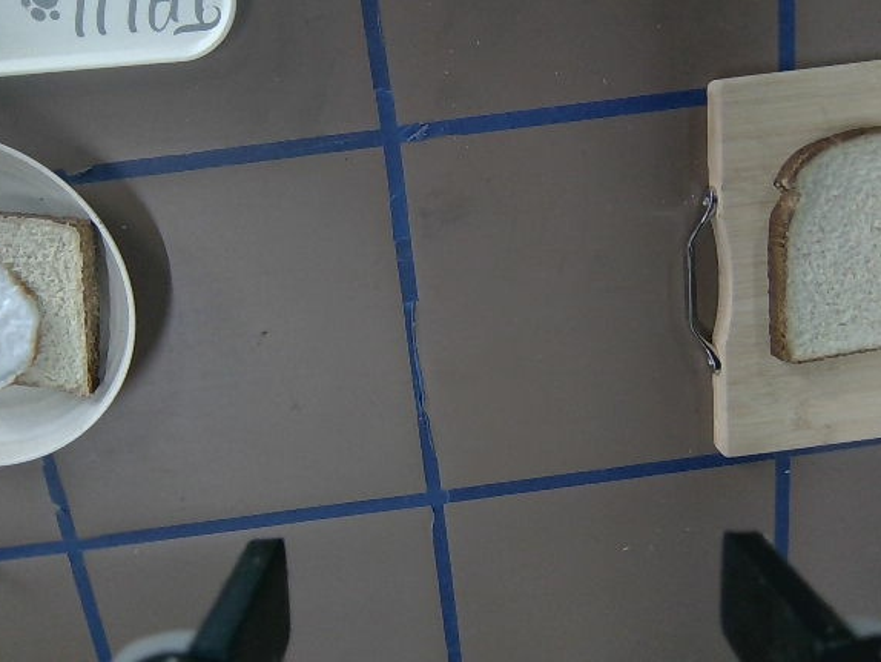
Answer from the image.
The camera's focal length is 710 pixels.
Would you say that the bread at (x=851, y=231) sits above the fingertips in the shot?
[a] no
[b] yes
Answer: b
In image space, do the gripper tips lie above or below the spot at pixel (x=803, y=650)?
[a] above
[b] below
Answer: a
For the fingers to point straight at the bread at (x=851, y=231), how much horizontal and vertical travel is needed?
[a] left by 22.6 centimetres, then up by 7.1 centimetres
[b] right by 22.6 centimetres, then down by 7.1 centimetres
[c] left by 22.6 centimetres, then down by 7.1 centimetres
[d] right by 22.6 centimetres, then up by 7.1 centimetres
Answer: d
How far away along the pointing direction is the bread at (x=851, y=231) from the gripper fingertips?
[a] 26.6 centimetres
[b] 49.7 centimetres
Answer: a
